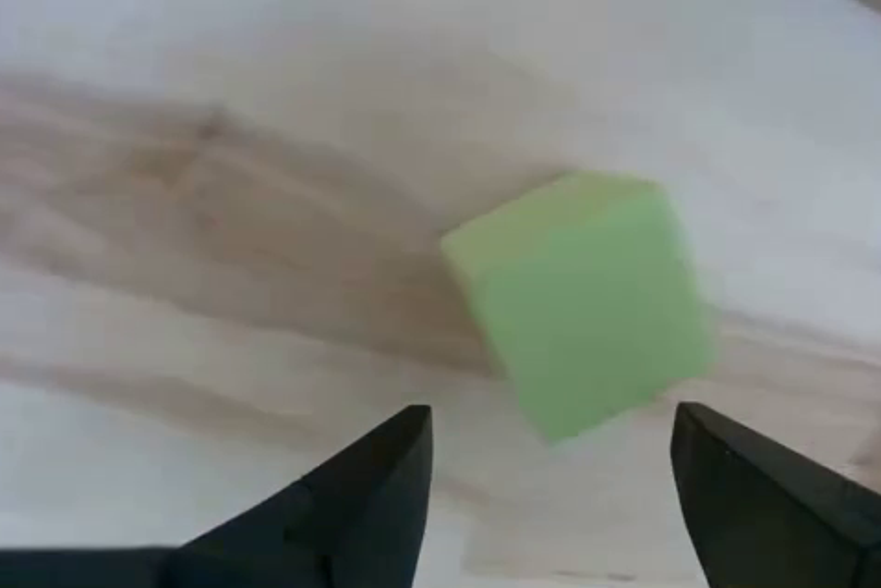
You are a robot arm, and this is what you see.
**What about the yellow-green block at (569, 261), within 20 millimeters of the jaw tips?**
no

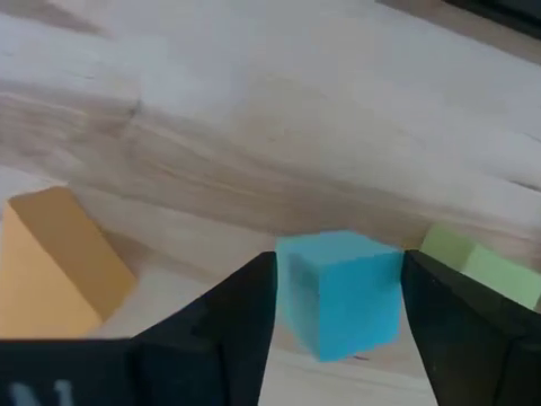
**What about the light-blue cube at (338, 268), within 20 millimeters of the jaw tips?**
yes

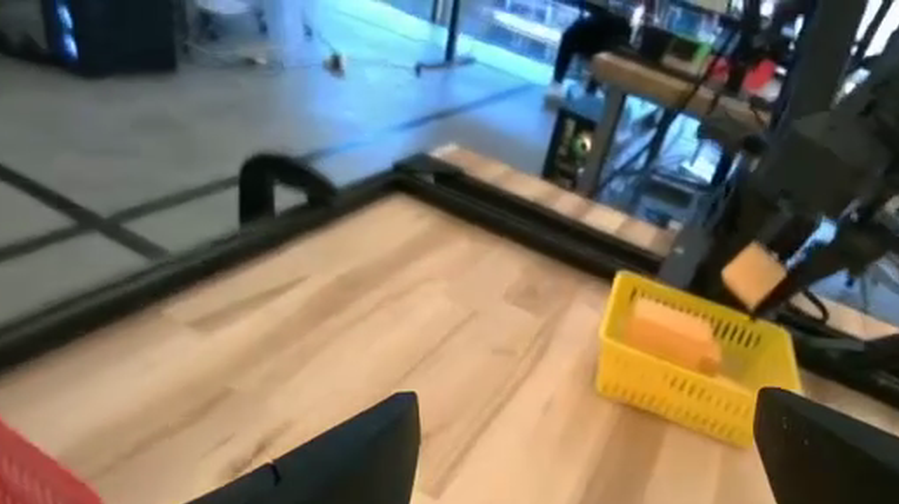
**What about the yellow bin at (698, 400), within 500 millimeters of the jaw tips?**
yes

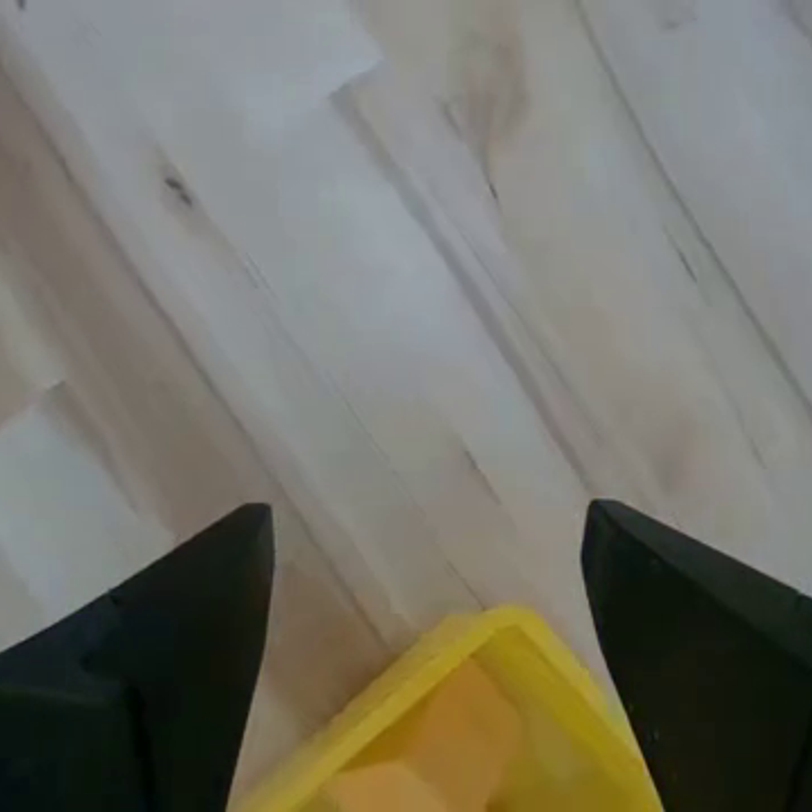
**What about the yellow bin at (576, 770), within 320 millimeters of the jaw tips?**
yes

